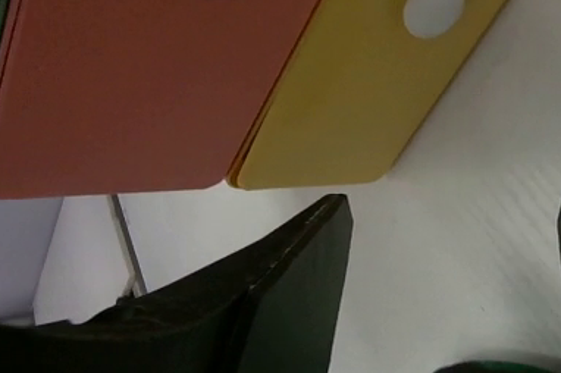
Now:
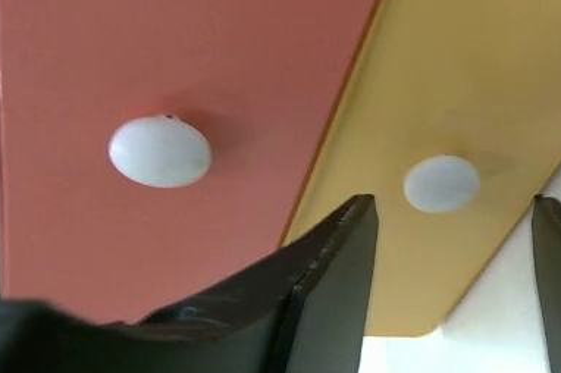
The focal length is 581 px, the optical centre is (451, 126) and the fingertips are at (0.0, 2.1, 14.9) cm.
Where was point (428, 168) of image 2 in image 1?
out of view
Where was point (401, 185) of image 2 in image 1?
[401, 11]
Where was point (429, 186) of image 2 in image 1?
[424, 13]
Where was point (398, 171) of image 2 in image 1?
out of view
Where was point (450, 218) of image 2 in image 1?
[437, 41]
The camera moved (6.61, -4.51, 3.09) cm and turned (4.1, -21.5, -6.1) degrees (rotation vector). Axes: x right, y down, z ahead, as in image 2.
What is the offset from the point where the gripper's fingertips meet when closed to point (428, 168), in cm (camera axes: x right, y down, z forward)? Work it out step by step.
Same point in image 1: out of view, so can't triangulate
Depth by eye ~ 15.3 cm
Right of the camera = (x - centre x) * depth / focal length = (428 - 451) * 15.3 / 581 = -0.6 cm
Down from the camera = (y - centre y) * depth / focal length = (168 - 126) * 15.3 / 581 = 1.1 cm
Offset = (right, down, depth) - fingertips = (-0.6, 1.1, 15.3) - (0.0, 2.1, 14.9) = (-0.6, -1.0, 0.4) cm
Between the fingers? maybe
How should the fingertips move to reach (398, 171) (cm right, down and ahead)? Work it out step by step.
Same point in image 1: out of view, so can't triangulate
Depth by eye ~ 15.7 cm
Right of the camera = (x - centre x) * depth / focal length = (398 - 451) * 15.7 / 581 = -1.4 cm
Down from the camera = (y - centre y) * depth / focal length = (171 - 126) * 15.7 / 581 = 1.2 cm
Offset = (right, down, depth) - fingertips = (-1.4, 1.2, 15.7) - (0.0, 2.1, 14.9) = (-1.4, -0.9, 0.8) cm
Between the fingers? maybe
